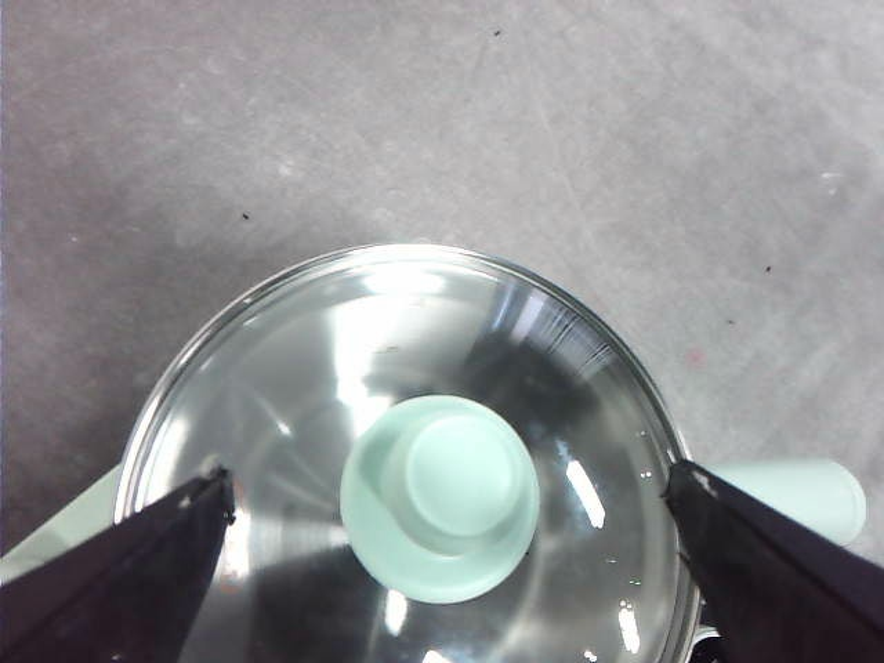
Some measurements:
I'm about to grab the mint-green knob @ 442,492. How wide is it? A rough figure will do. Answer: 5 cm
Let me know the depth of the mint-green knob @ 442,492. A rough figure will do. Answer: 13 cm
